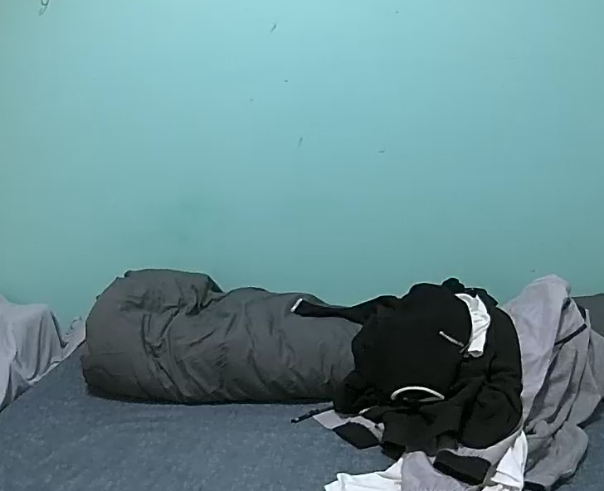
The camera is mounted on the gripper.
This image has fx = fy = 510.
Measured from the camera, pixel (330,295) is 1.472 m away.
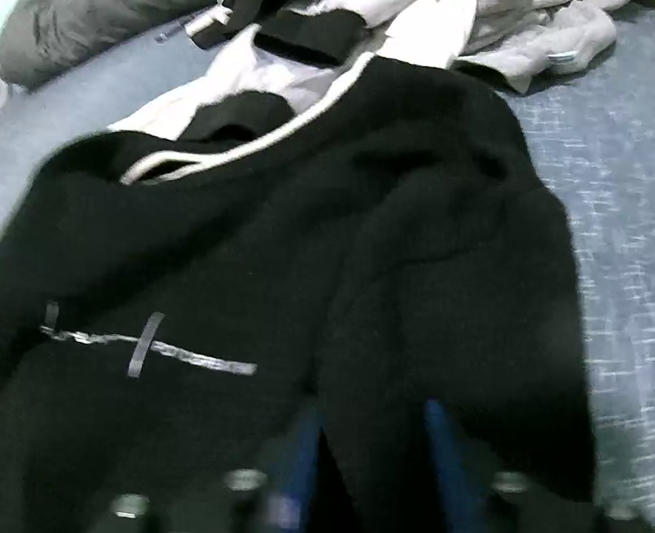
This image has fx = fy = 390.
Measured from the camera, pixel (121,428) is 0.143 m away.
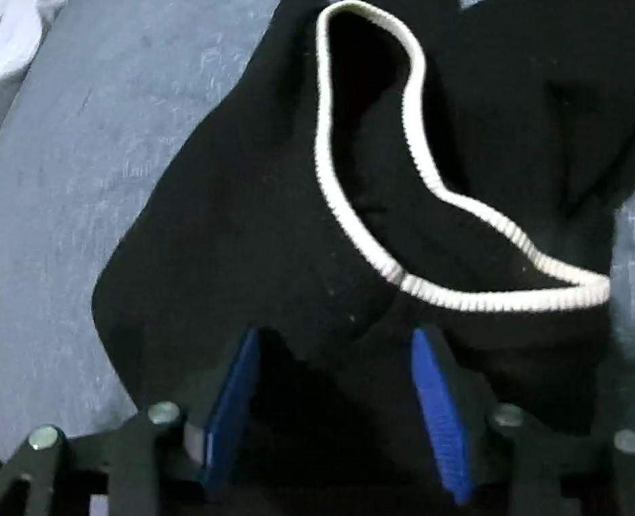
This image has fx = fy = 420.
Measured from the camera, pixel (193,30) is 0.407 m away.
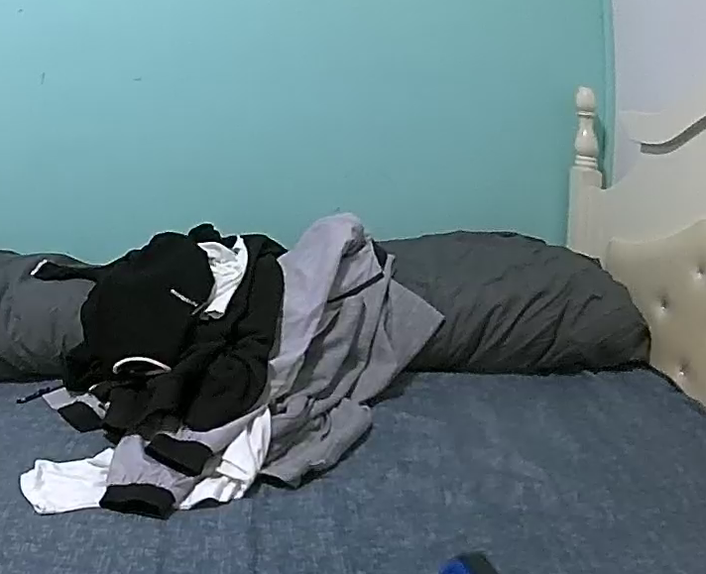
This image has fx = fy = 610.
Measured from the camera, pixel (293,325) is 0.990 m away.
